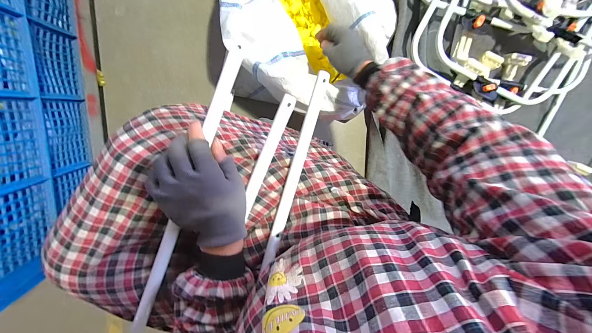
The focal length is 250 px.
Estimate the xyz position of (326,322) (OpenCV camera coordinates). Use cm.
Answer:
(2.3, 11.6, 18.7)

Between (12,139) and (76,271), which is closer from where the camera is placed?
(76,271)

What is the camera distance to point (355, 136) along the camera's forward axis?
2.575 feet

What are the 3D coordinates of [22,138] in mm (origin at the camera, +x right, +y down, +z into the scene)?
(-511, -52, 470)

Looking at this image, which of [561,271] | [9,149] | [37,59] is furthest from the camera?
[37,59]

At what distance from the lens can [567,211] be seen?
17.9 centimetres

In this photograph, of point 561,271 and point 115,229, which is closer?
point 561,271

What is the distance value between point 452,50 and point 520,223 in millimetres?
736

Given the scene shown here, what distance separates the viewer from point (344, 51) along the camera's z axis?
444 mm

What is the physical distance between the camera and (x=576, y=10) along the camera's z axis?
701mm

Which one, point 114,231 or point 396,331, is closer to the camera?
point 396,331

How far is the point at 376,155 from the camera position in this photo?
2.555 feet

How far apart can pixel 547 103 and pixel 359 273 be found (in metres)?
1.012

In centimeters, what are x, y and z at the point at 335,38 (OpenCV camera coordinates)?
(7.4, -23.9, 47.0)

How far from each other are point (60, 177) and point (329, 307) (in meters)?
0.656

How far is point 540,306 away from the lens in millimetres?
142

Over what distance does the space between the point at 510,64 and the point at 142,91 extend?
1083mm

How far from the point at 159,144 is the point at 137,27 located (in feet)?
1.867

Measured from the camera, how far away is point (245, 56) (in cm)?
47.5

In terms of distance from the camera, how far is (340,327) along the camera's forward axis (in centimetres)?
18.5

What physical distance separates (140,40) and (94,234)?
0.599 metres

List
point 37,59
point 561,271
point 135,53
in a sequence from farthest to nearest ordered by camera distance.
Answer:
point 135,53 → point 37,59 → point 561,271

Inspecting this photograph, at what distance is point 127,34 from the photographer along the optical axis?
68.0cm
